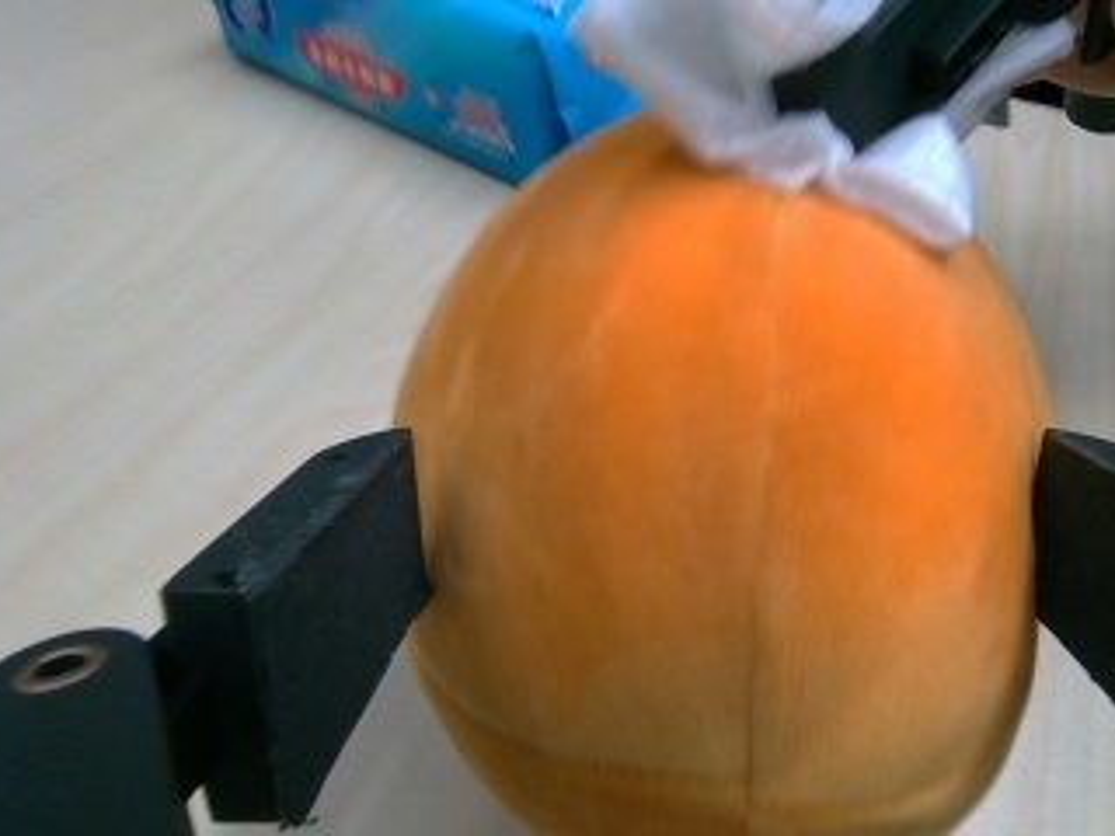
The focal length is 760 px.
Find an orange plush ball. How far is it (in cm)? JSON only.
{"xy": [723, 409], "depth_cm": 7.3}
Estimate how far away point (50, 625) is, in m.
0.167
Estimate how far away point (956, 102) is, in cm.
10.6
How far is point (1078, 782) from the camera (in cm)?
16.2
